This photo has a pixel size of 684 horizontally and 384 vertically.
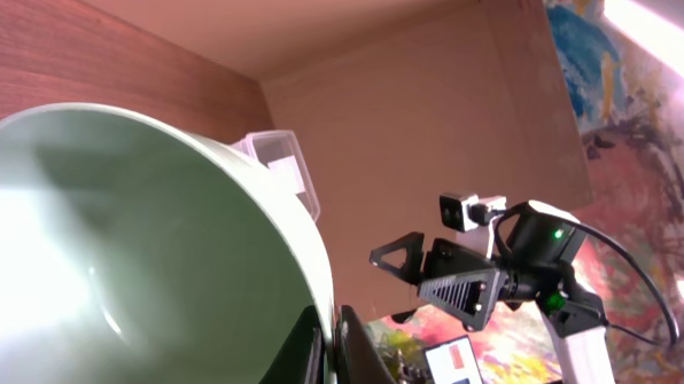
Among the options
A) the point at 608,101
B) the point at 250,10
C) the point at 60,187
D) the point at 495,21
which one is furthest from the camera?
the point at 608,101

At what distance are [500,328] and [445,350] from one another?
0.410 m

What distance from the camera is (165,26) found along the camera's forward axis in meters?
0.519

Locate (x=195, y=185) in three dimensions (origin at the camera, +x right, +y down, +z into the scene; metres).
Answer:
(-0.055, -0.003, 0.137)

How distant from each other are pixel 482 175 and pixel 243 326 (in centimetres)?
97.3

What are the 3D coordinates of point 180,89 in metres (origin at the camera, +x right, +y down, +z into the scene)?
(-0.244, -0.154, 0.554)

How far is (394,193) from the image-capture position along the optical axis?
105.5cm

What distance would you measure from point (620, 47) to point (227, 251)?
2799mm

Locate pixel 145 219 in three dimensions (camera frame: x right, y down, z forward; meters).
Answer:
(-0.077, 0.011, 0.143)

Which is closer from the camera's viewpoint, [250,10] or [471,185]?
[250,10]

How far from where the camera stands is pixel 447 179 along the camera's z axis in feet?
3.383

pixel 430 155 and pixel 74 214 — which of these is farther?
pixel 430 155

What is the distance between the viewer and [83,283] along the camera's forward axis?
0.447ft

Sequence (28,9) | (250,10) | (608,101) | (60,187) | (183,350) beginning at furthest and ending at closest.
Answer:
(608,101)
(250,10)
(28,9)
(183,350)
(60,187)

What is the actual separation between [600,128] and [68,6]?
2693 mm

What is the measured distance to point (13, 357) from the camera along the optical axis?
116 mm

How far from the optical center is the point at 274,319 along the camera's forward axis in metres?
0.140

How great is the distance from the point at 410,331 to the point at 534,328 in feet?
2.675

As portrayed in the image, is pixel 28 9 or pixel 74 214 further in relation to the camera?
pixel 28 9

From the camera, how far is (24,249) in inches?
4.79

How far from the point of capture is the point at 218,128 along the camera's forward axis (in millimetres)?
654

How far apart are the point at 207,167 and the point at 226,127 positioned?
23.58 inches

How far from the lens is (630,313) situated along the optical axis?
2438mm
